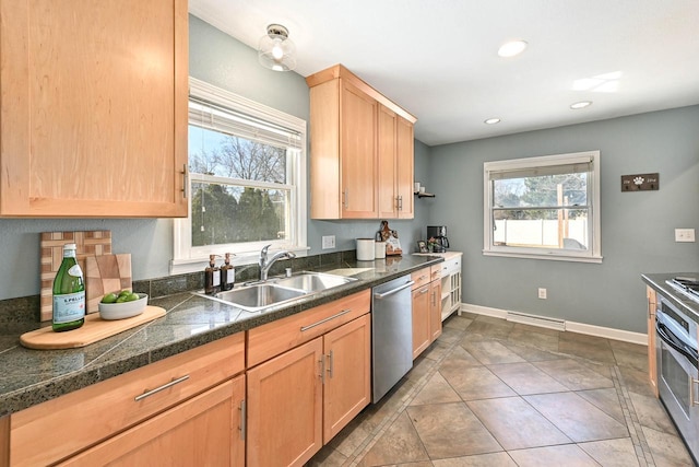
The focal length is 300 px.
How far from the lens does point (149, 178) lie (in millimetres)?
1176

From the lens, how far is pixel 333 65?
2191 mm

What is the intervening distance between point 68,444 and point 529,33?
2.71 metres

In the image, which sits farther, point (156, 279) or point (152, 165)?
point (156, 279)

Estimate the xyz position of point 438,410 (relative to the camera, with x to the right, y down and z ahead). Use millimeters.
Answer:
(608, 1209, 2055)

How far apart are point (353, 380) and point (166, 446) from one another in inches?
41.5

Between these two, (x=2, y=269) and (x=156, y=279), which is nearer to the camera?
(x=2, y=269)

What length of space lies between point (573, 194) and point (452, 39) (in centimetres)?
258

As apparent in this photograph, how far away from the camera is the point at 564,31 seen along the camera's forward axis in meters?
1.79

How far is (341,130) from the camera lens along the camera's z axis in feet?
7.42

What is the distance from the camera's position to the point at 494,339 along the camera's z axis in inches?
127

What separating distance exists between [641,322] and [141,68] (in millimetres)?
4548

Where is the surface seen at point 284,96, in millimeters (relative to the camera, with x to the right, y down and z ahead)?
(-471, -989, 2180)

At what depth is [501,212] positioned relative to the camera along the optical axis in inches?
154

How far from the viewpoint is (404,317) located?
230 centimetres

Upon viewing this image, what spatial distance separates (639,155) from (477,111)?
1727 mm

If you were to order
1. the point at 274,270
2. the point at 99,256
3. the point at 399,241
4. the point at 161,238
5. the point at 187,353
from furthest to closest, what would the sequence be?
the point at 399,241 → the point at 274,270 → the point at 161,238 → the point at 99,256 → the point at 187,353

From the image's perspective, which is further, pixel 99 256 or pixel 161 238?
pixel 161 238

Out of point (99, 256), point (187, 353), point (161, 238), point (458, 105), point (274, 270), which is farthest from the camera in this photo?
point (458, 105)

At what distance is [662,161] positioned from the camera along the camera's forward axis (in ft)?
9.77

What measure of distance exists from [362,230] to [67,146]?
231 cm

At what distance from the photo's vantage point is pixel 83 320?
1042 millimetres

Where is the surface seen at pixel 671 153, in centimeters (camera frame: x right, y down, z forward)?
(315, -78, 294)
